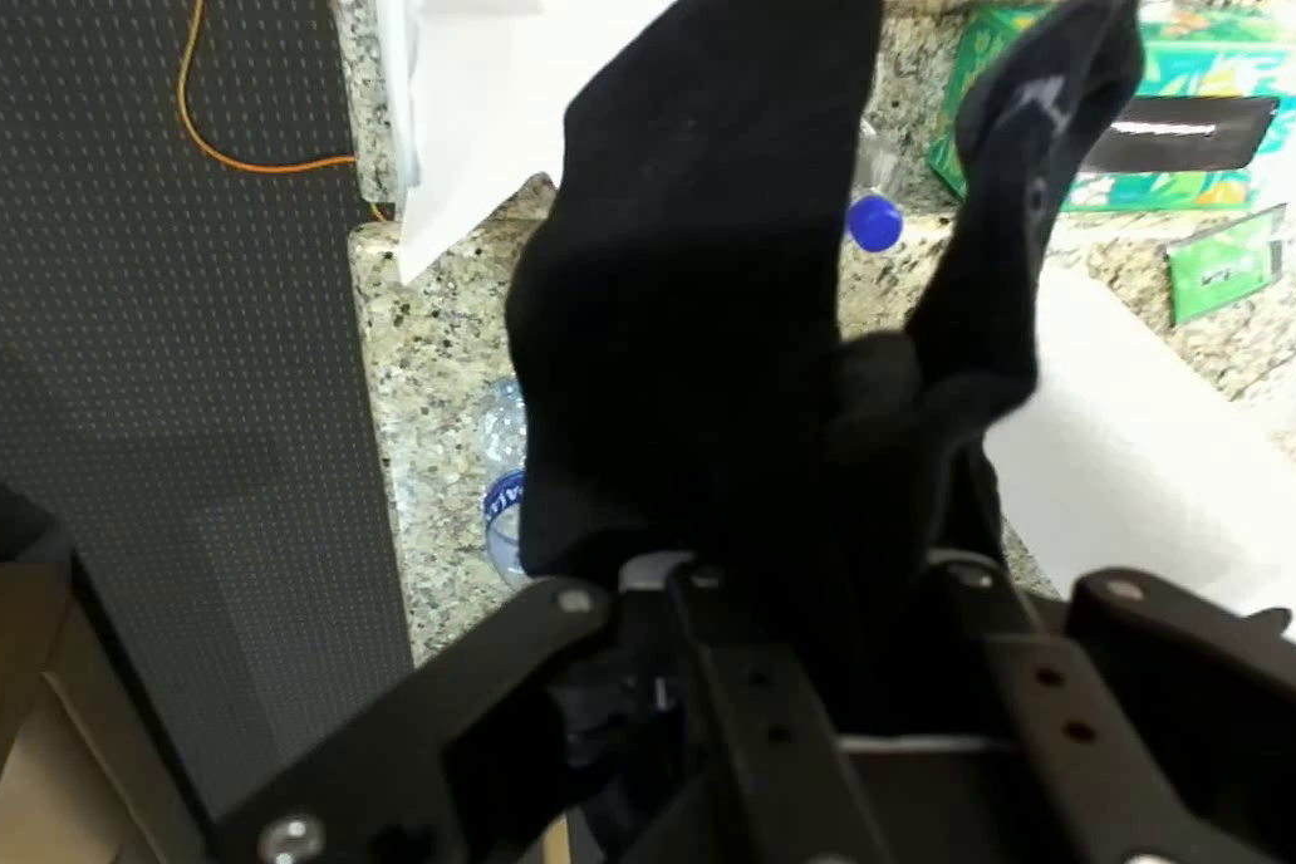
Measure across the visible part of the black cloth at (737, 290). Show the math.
Physical span ~ 8.0 cm
Opposite edges: (535, 233), (1036, 375)
Apparent span = sqrt((1036 - 535)**2 + (375 - 233)**2) = 521 px
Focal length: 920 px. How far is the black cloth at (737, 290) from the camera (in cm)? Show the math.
Distance = focal length * physical span / apparent span = 920 * 8.0 / 521 = 14.1 cm
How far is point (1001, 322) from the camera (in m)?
0.13
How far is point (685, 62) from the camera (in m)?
0.14
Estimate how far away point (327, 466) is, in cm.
194.3
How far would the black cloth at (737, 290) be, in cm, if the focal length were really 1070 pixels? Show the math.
Distance = focal length * physical span / apparent span = 1070 * 8.0 / 521 = 16.4 cm
